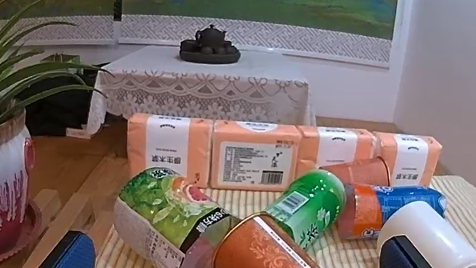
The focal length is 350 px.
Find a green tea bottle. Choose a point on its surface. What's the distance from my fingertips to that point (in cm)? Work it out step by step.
Where the fingertips would meet: at (237, 221), depth ≈ 13.1 cm
Green tea bottle: at (307, 207), depth ≈ 33.5 cm
Ahead = object depth - fingertip depth = 33.5 - 13.1 = 20.4 cm
Right of the fingertips ≈ 7.0 cm
Down from the fingertips ≈ 4.1 cm
Total distance = √(ahead² + right² + down²) = √(20.4² + 7.0² + 4.1²) = 22.0 cm
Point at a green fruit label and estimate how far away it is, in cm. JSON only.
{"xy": [169, 221], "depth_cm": 26.7}
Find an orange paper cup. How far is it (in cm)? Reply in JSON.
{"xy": [271, 264], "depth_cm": 25.3}
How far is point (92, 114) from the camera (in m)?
1.12
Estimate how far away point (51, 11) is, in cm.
164.4
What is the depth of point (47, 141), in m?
1.24
